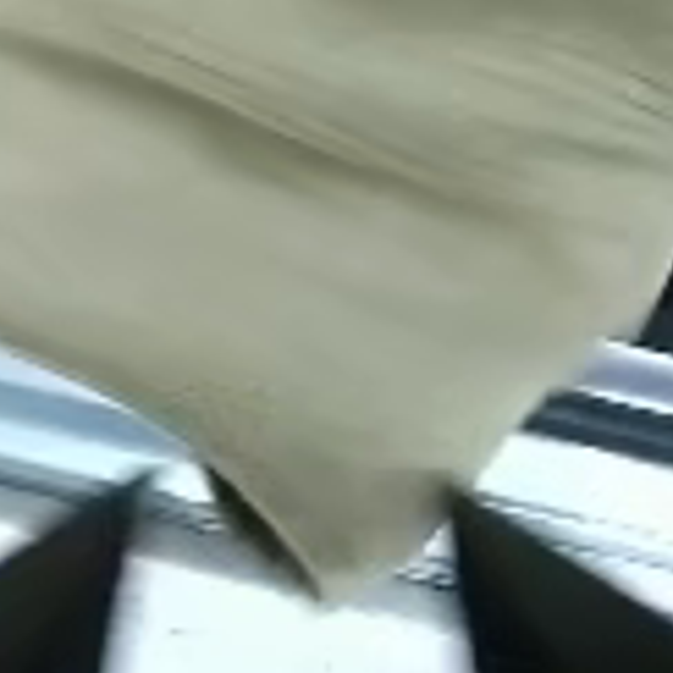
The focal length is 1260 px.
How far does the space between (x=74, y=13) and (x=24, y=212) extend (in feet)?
0.142

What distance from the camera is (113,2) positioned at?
10.03 inches

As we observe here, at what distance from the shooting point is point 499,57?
251mm

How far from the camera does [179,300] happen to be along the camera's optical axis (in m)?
0.271

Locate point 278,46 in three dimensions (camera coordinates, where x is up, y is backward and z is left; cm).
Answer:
(5.8, -25.5, 1.2)

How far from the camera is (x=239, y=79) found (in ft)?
0.844

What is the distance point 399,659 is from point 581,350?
3.26 inches

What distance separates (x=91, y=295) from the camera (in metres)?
0.273

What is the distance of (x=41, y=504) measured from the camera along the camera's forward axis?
0.288 metres

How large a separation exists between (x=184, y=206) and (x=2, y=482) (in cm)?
7.9

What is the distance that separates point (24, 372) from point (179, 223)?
5.0cm

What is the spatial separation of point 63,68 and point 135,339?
59mm

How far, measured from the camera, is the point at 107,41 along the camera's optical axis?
257 mm

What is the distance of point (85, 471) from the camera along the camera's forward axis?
28.5 cm

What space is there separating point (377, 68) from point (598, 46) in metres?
0.043

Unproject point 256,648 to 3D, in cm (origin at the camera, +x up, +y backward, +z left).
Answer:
(-7.2, -29.1, 1.9)

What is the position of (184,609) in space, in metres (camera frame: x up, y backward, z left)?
(-0.063, -0.291, 0.035)

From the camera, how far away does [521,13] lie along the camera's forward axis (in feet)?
0.815
